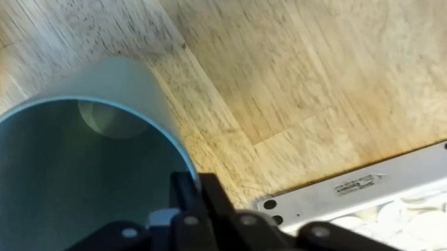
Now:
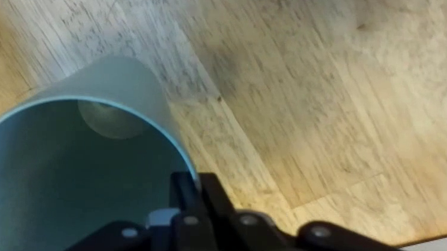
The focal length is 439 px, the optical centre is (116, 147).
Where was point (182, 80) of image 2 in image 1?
[149, 30]
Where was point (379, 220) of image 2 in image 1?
[329, 149]
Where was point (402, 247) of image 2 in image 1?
[350, 175]
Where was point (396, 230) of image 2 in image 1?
[344, 157]
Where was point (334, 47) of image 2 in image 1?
out of view
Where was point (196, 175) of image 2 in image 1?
on the gripper
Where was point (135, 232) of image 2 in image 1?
on the gripper
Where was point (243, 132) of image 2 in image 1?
[207, 76]
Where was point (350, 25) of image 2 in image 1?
out of view
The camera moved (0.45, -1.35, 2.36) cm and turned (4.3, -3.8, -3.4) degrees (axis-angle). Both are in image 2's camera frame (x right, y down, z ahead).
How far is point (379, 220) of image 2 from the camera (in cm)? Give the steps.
Match in image 1: (329, 149)
Lens distortion: small
Without the rotation = (329, 149) rotated by (-4.3, 3.8, 3.4) degrees = (366, 197)
Parallax in y = 197 − 220 = -23 px
Pixels from centre = 197 − 147 = 50 px
Depth = (focal length × move down − pixels from centre × move ahead) ÷ parallax = (439 × (-1.35) − 50 × 2.36) ÷ (-23) = (-592.65 − 118) ÷ (-23) = -710.65 ÷ (-23) = 30.9 cm
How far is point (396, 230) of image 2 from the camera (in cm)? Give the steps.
Match in image 1: (344, 157)
Lens distortion: small
Without the rotation = (344, 157) rotated by (-4.3, 3.8, 3.4) degrees = (382, 206)
Parallax in y = 206 − 230 = -24 px
Pixels from centre = 206 − 147 = 59 px
Depth = (focal length × move down − pixels from centre × move ahead) ÷ parallax = (439 × (-1.35) − 59 × 2.36) ÷ (-24) = (-592.65 − 139.24) ÷ (-24) = -731.89 ÷ (-24) = 30.5 cm
